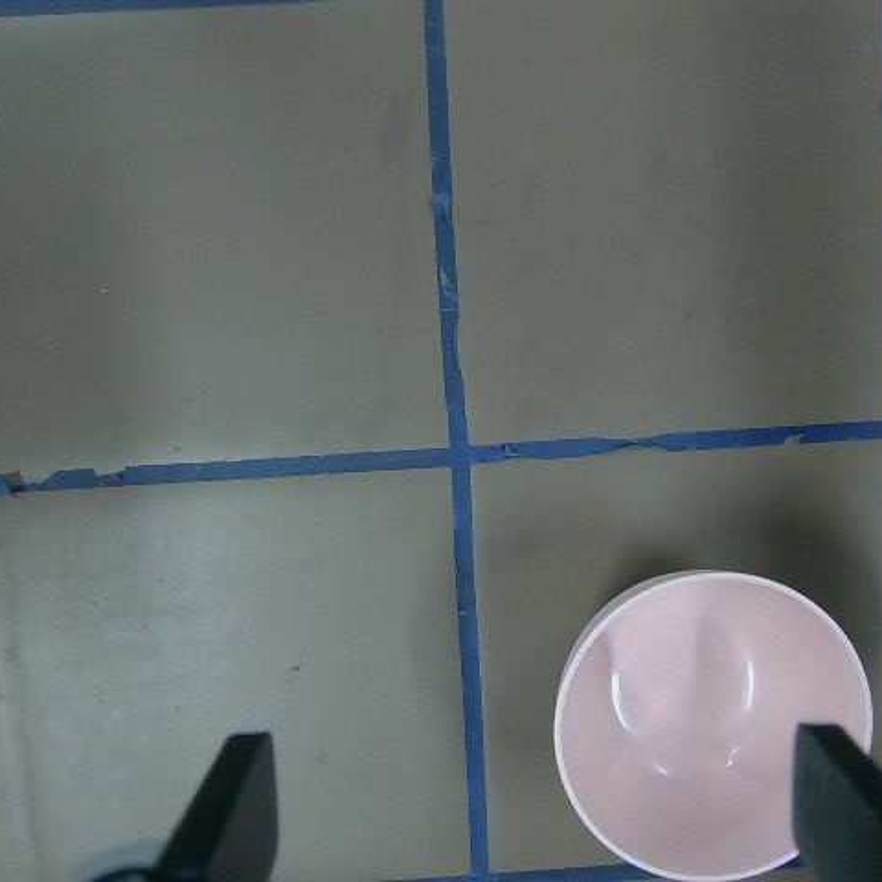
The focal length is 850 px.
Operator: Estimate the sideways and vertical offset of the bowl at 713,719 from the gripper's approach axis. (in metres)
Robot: Go 0.121 metres right and 0.120 metres down.
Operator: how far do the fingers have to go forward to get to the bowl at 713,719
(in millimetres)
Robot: That'd be 290 millimetres.
